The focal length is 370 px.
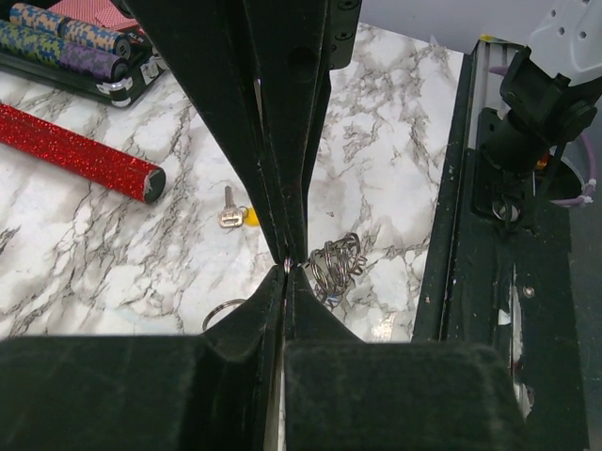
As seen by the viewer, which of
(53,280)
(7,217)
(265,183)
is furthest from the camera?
(7,217)

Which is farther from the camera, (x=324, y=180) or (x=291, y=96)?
(x=324, y=180)

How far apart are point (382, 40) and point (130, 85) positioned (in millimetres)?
403

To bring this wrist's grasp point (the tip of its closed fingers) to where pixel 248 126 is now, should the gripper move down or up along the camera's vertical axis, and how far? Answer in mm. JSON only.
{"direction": "up", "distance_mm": 49}

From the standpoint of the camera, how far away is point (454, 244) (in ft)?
1.30

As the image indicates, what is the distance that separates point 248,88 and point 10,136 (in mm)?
386

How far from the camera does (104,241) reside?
13.55 inches

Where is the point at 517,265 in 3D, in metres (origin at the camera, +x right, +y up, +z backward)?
(0.225, -0.037, -0.384)

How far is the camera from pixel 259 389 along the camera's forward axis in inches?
3.01

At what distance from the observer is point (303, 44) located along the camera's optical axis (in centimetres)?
8.7

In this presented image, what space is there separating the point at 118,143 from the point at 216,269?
199mm

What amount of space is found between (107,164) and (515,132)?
0.43 m

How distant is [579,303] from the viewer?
36.7 cm

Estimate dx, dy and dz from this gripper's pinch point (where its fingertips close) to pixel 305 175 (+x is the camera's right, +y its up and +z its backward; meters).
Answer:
(0.007, 0.039, 0.012)

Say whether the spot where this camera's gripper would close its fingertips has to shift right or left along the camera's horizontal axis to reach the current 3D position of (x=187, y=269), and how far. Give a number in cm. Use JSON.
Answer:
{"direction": "left", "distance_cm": 10.1}

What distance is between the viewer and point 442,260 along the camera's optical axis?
0.39 metres

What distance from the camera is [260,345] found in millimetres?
78

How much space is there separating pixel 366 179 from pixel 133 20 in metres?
0.39

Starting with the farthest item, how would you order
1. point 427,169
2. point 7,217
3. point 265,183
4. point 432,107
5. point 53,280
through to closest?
point 432,107
point 427,169
point 7,217
point 53,280
point 265,183

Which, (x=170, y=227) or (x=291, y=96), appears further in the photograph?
(x=170, y=227)

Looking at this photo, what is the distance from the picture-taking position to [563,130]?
0.36 m

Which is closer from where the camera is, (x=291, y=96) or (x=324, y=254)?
(x=291, y=96)

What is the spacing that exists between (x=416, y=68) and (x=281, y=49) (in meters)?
0.56

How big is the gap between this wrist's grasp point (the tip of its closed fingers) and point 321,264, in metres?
0.21

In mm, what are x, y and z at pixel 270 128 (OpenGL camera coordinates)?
(-10, 29, -106)

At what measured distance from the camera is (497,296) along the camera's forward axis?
36.3 centimetres

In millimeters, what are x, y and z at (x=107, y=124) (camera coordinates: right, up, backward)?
(-229, 124, -428)
